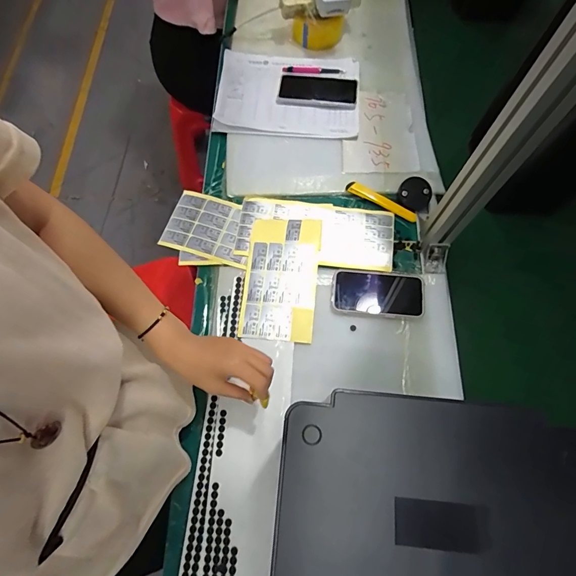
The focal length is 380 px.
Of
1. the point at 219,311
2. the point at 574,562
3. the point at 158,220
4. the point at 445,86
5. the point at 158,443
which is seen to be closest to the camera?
the point at 574,562

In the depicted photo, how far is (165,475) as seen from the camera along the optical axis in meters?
0.47

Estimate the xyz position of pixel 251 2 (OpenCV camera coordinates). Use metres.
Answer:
(-0.087, -0.676, 0.893)

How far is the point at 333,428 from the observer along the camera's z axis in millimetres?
237

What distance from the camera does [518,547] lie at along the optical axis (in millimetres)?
209

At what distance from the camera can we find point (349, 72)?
80.2 cm

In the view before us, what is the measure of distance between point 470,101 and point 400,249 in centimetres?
89.9

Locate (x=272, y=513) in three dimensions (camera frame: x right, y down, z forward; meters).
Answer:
(-0.022, 0.308, 0.516)

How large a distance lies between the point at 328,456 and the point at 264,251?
44.9 cm

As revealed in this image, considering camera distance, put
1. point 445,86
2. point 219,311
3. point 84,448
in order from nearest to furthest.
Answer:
point 84,448 → point 219,311 → point 445,86

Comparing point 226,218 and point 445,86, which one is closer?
point 226,218

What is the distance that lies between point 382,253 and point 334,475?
486 mm

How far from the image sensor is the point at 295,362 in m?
0.59

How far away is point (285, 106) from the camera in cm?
77.8

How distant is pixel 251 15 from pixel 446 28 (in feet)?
1.97

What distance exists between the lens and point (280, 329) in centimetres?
60.8

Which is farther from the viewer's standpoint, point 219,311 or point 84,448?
point 219,311

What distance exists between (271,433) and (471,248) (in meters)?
0.56

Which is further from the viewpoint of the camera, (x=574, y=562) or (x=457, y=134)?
(x=457, y=134)

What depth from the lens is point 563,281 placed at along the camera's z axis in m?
0.74

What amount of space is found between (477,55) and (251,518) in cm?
128.6

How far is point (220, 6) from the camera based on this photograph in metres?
0.94

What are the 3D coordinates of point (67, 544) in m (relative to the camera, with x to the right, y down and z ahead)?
(-0.198, 0.231, 0.339)
